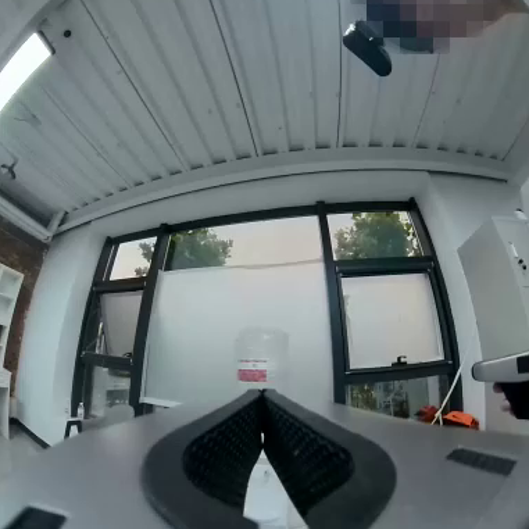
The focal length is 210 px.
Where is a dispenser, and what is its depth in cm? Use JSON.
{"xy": [258, 354], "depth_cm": 92.3}
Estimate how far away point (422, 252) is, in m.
1.51
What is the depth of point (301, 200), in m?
1.83
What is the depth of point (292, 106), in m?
1.26
